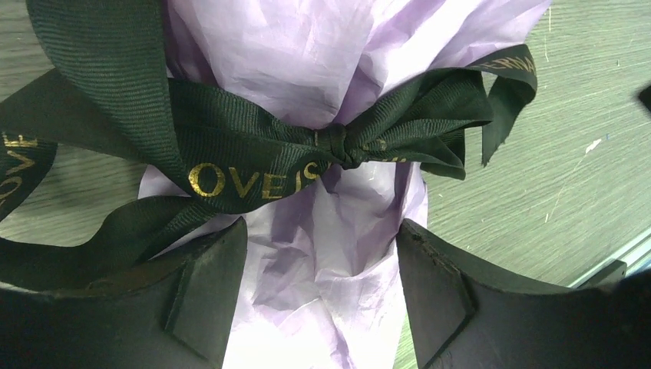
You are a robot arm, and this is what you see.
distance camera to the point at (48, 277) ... 8.9 cm
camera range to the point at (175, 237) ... 9.3 cm
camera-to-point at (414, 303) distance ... 11.7 cm
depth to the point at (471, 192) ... 24.3 cm
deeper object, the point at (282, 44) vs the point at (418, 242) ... the point at (418, 242)
